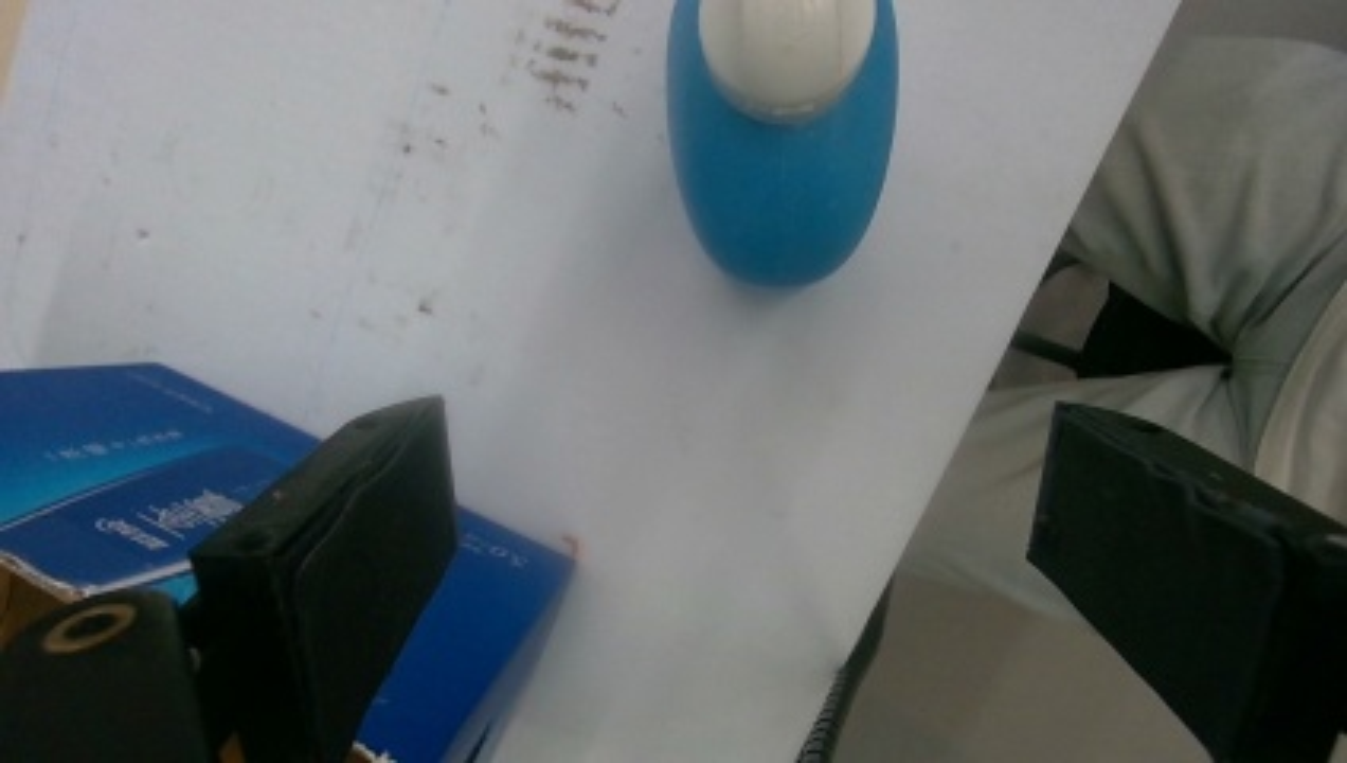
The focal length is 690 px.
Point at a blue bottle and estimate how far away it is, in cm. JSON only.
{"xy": [783, 65], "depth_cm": 12.6}
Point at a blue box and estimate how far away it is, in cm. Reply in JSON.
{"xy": [138, 453], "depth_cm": 26.9}
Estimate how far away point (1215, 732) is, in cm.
6.9
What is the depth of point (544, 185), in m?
0.324
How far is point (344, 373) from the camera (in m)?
0.345
